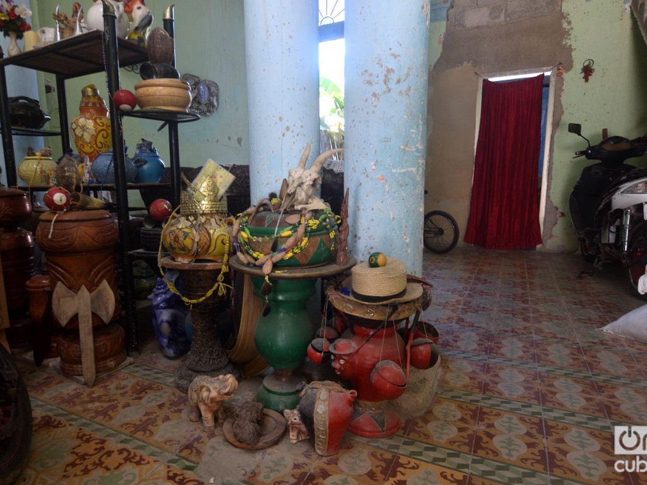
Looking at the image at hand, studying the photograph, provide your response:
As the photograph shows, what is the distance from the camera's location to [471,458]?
5.09 ft

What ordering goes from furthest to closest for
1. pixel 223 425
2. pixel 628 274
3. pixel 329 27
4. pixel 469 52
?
1. pixel 329 27
2. pixel 469 52
3. pixel 628 274
4. pixel 223 425

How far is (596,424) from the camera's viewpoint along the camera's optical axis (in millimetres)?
1763

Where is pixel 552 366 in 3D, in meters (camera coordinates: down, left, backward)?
(0.73, -1.35, -2.33)

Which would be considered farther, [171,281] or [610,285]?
[610,285]

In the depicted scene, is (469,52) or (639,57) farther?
(469,52)

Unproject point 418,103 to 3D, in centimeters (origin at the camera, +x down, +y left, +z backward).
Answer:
(-76, -52, -215)

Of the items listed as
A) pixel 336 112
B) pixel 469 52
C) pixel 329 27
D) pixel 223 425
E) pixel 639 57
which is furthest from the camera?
pixel 336 112

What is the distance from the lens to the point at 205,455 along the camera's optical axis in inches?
62.2

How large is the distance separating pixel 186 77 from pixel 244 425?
231 inches

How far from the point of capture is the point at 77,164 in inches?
92.2

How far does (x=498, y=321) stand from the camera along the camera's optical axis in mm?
3047

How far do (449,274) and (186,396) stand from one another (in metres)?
3.31

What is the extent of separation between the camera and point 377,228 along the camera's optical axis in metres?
2.20

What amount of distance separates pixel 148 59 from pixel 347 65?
1354mm

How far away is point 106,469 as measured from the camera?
4.92 feet

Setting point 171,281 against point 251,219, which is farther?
point 171,281

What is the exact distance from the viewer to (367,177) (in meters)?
2.18

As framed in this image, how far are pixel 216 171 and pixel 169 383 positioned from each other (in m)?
1.17

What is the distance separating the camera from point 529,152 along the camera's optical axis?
5.64 m

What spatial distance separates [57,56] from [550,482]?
349cm

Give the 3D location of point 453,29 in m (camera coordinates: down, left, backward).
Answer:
(-3.23, -1.97, -5.95)

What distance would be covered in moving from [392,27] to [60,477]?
246cm
